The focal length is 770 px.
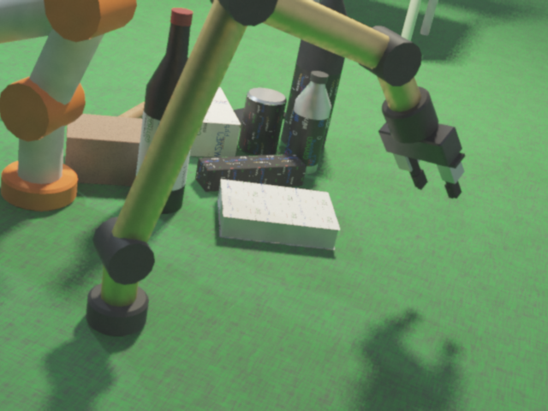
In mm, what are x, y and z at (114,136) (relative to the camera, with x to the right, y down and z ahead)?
(-248, -107, 1183)

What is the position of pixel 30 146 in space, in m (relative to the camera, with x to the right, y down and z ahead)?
(-0.343, -0.083, 1.069)

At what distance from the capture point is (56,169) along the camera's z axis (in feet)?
3.618

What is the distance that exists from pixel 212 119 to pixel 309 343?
53.7cm

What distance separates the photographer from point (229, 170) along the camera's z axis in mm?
1244

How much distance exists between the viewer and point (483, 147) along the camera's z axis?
1660 mm

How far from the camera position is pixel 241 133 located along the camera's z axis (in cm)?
139.9

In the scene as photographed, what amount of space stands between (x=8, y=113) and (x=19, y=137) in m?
0.035

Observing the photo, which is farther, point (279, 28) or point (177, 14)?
point (177, 14)

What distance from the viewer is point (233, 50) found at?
78.5 centimetres

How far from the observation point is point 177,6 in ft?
7.369

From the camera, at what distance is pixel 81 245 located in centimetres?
103.9

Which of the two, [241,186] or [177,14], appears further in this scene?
[241,186]

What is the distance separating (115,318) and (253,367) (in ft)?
0.550

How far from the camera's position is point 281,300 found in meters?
1.011

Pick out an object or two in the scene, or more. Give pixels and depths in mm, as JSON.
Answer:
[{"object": "can", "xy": [262, 122], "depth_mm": 1366}, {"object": "book", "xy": [276, 215], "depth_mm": 1142}, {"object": "box", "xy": [251, 170], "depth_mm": 1264}]

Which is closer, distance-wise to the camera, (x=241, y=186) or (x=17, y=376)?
(x=17, y=376)

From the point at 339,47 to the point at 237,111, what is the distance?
0.726 metres
